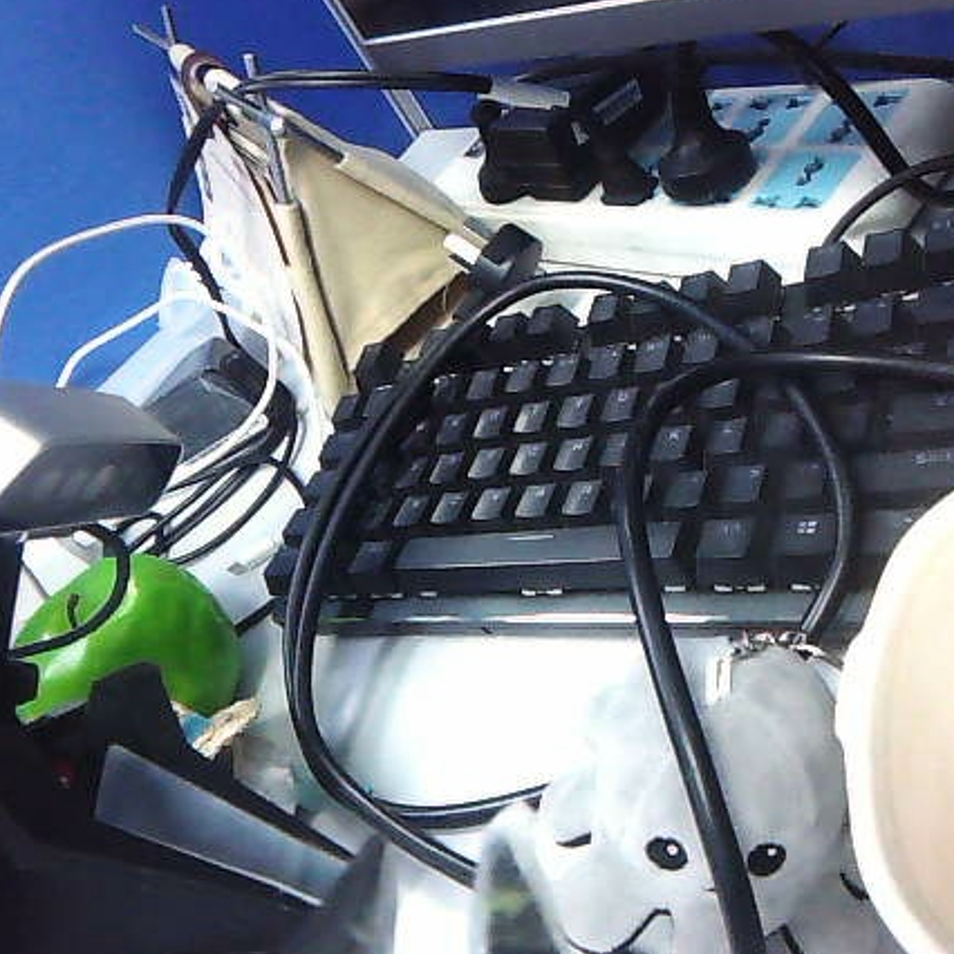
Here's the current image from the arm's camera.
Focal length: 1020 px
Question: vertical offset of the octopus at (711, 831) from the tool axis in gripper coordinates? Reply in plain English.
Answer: The up/down offset of the octopus at (711, 831) from the tool axis, in the tool frame, is 92 millimetres down.

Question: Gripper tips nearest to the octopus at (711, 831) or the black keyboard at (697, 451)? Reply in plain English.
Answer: Nearer: the octopus

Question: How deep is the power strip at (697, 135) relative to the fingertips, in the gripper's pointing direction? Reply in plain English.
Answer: Roughly 359 millimetres.

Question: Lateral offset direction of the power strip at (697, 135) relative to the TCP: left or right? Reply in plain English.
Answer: Right, that's it.

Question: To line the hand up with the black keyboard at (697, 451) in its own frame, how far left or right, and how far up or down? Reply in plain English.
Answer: It's 58 millimetres to the right and 90 millimetres down in the gripper's frame.

